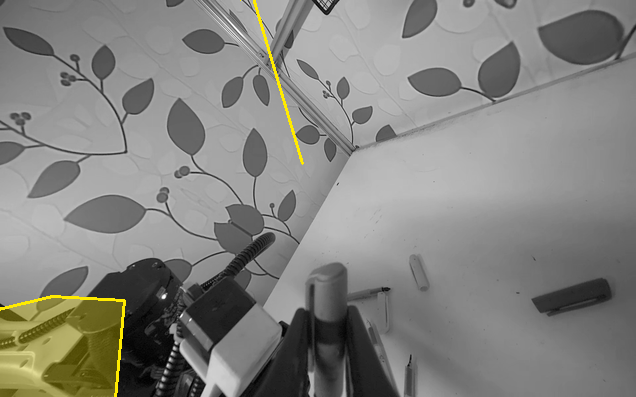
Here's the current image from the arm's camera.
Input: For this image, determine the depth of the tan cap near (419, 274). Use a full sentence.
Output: The distance between the camera and the tan cap near (419, 274) comes out to 34.1cm.
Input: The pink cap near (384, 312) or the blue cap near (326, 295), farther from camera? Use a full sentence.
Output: Looking at the pink cap near (384, 312) and the blue cap near (326, 295), the one further back is the pink cap.
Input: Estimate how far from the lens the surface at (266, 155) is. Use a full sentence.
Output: The image puts the surface at (266, 155) at a depth of 78.1cm.
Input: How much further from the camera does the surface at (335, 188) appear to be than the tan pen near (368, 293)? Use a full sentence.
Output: The surface at (335, 188) sits deeper in the scene than the tan pen near (368, 293), by 39.5cm.
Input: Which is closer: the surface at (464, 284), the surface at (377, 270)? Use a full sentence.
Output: Measured from the camera, the closer of the surface at (464, 284) and the surface at (377, 270) is the surface at (464, 284).
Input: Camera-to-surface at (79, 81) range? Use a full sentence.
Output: The surface at (79, 81) has a depth from the camera of 56.0cm.
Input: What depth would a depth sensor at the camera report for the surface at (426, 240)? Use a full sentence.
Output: The z-distance from the camera to the surface at (426, 240) is 37.8cm.
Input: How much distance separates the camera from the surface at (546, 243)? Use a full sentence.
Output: The surface at (546, 243) sits 25.3cm from the camera.
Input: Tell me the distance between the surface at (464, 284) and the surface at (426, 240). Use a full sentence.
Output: The actual distance between the surface at (464, 284) and the surface at (426, 240) is close to 9.2cm.
